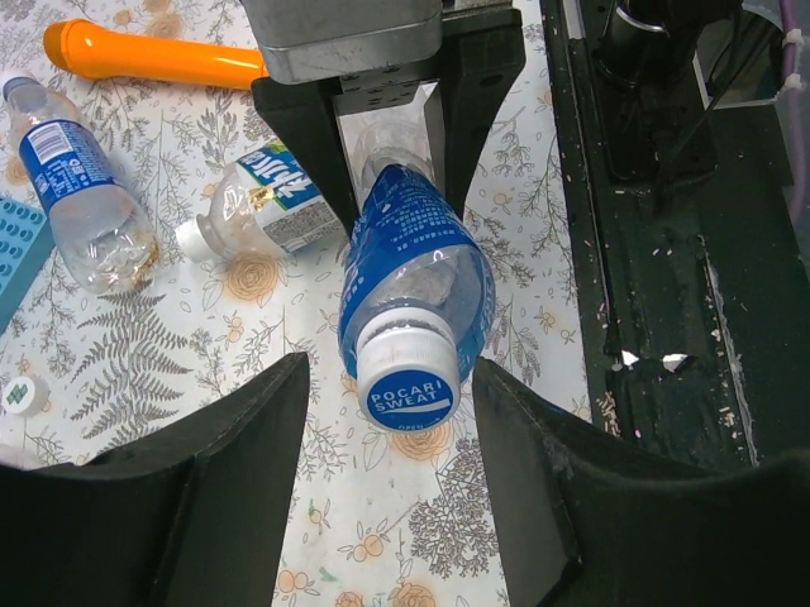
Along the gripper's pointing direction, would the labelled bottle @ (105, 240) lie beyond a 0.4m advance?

no

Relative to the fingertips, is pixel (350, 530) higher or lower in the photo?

lower

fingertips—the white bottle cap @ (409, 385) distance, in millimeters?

16mm

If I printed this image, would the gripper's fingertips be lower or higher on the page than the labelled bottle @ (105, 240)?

lower

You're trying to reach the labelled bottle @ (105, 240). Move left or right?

left

